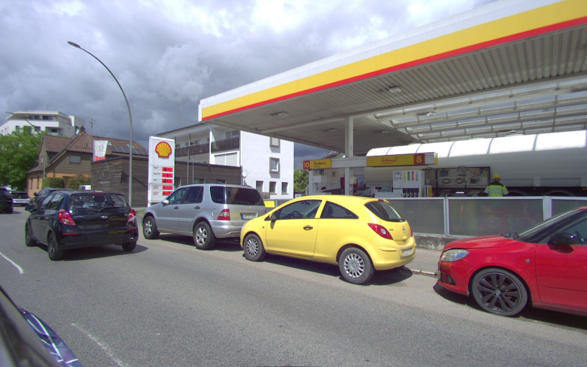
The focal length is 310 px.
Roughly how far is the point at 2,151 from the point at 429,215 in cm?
5467

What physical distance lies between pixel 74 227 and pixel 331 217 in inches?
194

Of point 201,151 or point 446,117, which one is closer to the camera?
point 446,117

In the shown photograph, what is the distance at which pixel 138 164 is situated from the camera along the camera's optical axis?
2270cm

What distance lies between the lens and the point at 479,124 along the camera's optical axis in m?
17.0

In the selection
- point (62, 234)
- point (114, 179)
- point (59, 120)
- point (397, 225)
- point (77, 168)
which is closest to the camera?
point (397, 225)

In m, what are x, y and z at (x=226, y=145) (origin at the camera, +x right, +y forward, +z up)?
(-6.59, 31.91, 3.74)

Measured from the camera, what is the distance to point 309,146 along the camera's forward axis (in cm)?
2275

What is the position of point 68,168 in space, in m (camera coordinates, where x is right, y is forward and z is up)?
(-27.55, 38.03, 1.65)

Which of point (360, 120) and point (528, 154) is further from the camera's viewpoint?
point (360, 120)

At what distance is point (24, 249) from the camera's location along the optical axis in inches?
300

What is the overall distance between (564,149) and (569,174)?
0.86 metres

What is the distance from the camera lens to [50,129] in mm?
75730

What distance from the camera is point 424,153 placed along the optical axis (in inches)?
476

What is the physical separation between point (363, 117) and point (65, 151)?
3998cm

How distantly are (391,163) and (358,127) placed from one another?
16.2 feet

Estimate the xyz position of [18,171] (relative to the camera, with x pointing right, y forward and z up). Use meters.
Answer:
(-36.43, 41.14, 1.40)

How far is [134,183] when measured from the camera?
73.9 feet

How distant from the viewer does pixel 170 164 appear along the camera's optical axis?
21.7m

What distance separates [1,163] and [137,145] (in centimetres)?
1650

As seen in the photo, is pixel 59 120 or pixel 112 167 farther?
pixel 59 120

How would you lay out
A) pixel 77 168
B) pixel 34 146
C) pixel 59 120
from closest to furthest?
pixel 77 168 → pixel 34 146 → pixel 59 120

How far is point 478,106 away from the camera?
526 inches
